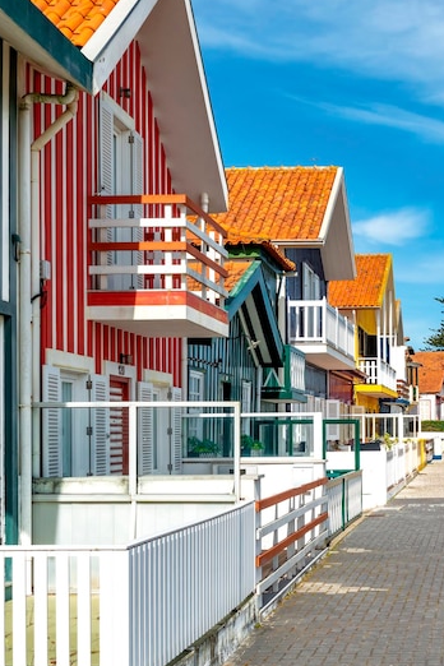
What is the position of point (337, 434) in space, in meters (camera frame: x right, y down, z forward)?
(2.82, 2.47, 31.60)

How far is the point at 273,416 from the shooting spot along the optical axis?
15.2 m

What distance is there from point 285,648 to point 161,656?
2612 mm

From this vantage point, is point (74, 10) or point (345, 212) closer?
point (74, 10)

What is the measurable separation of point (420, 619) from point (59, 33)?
5.98 metres

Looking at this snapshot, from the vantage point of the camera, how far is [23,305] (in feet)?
37.0

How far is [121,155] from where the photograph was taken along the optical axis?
15661 mm

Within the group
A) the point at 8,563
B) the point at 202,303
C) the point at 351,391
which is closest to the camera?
the point at 8,563

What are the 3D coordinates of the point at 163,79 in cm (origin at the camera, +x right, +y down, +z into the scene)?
(-75, -325, 1662)

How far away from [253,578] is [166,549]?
11.5 feet

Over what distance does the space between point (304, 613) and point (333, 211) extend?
23.7 metres

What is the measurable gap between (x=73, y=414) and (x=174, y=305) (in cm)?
279

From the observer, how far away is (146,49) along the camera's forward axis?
16.2 metres

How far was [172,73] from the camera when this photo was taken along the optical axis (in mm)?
16466

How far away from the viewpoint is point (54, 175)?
41.3 ft

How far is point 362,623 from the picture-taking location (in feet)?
37.1

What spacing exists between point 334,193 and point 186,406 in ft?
74.1

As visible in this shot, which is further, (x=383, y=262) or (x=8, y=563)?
(x=383, y=262)

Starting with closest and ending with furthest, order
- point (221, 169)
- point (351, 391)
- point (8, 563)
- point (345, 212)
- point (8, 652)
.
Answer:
point (8, 652), point (8, 563), point (221, 169), point (345, 212), point (351, 391)

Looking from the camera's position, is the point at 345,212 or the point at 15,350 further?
the point at 345,212

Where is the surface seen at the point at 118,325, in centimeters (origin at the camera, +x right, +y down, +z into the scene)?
(-116, -8, 1446)

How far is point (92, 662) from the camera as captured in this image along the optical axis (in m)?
7.38

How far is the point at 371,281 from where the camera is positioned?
2009 inches
